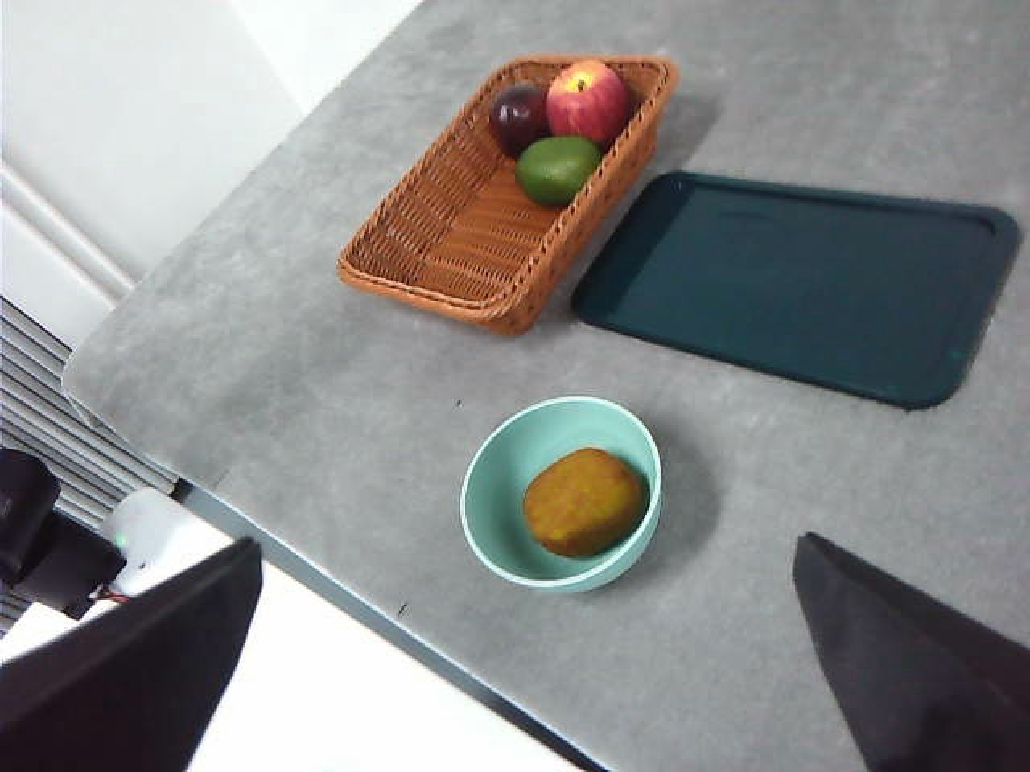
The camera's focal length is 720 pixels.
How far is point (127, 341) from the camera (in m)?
0.756
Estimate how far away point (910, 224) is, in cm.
49.0
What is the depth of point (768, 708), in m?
0.358
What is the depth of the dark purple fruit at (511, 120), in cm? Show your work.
Physical span ≈ 5.2 cm
Edge pixels: (489, 123), (545, 117)
Span in the image = sqrt((545 - 489)^2 + (123 - 117)^2) = 56 px
Distance = focal length * physical span / span in the image = 720 * 5.2 / 56 = 66.9 cm
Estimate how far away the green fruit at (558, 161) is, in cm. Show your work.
Physical span ≈ 6.0 cm
Edge pixels: (531, 196), (577, 137)
Span in the image = sqrt((577 - 531)^2 + (196 - 137)^2) = 75 px
Distance = focal length * physical span / span in the image = 720 * 6.0 / 75 = 57.6 cm
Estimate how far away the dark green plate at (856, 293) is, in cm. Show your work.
Physical span ≈ 26.7 cm
Edge pixels: (620, 224), (986, 317)
Span in the image = sqrt((986 - 620)^2 + (317 - 224)^2) = 378 px
Distance = focal length * physical span / span in the image = 720 * 26.7 / 378 = 50.9 cm
